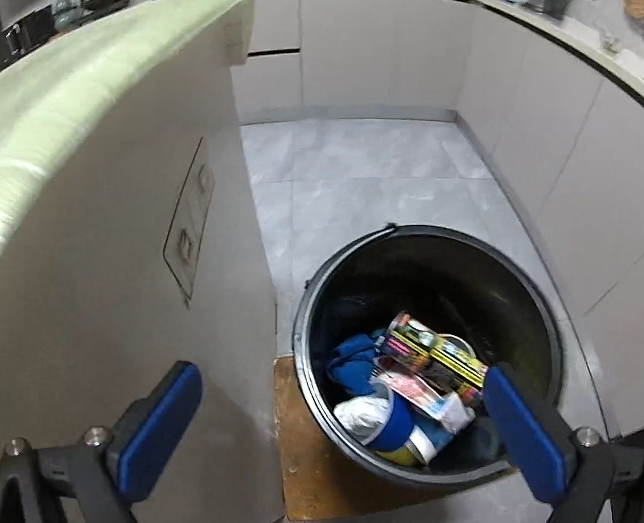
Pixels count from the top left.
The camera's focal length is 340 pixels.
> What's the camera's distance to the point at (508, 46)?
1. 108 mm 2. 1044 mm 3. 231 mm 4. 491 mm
2. 1044 mm
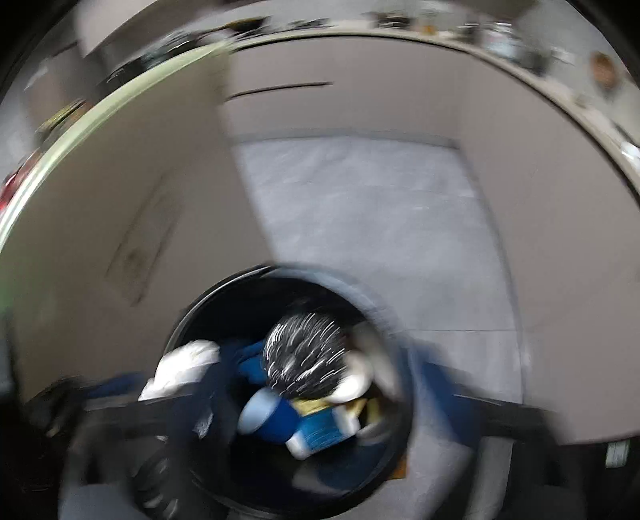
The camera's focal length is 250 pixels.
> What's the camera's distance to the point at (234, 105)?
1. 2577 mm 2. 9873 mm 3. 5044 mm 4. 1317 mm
4. 1317 mm
